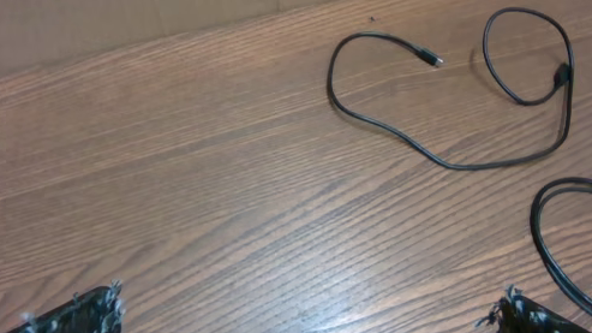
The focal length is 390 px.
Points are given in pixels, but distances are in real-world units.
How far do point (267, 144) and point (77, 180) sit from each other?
0.186 m

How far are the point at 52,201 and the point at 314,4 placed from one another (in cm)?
38.6

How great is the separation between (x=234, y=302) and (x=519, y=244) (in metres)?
0.268

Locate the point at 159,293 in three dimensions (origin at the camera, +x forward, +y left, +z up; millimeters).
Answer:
(332, 115, -107)

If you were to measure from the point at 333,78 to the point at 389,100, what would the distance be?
7.1cm

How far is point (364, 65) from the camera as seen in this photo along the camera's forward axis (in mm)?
470

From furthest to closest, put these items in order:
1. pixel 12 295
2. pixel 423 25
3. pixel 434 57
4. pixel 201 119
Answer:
pixel 423 25 > pixel 434 57 > pixel 201 119 > pixel 12 295

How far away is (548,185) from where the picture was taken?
0.390 meters

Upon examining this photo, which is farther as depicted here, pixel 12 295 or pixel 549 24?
pixel 549 24

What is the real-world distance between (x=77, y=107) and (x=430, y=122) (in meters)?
0.385

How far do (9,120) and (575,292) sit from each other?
580mm

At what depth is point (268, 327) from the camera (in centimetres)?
31.9

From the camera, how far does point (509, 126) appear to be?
1.406 ft

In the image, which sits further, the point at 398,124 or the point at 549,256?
the point at 398,124

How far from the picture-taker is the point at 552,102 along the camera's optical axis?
0.449 metres

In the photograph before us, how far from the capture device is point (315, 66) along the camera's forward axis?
467 mm

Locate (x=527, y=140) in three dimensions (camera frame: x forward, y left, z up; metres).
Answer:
(0.421, -0.258, 0.029)

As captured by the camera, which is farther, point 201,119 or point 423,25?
point 423,25

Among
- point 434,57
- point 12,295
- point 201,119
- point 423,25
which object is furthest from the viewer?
point 423,25

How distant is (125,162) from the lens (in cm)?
39.6

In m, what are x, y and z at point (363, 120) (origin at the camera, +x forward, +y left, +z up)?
(0.428, -0.074, 0.050)

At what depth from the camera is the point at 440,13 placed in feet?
1.718

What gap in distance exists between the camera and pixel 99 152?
1.318ft
